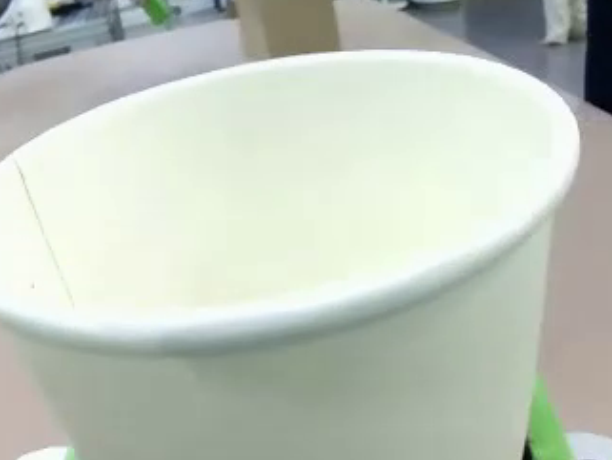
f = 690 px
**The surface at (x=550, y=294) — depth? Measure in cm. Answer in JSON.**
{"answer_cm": 32.5}

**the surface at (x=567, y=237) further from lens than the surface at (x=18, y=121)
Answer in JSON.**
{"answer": false}

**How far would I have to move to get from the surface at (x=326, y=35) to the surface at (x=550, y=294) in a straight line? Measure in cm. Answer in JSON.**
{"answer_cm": 48.8}

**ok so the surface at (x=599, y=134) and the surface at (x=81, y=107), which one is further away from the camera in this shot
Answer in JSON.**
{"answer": "surface at (x=81, y=107)"}

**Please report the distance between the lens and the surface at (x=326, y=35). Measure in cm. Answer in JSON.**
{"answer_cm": 73.8}

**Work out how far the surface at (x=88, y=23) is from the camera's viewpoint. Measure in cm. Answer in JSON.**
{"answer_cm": 222.0}

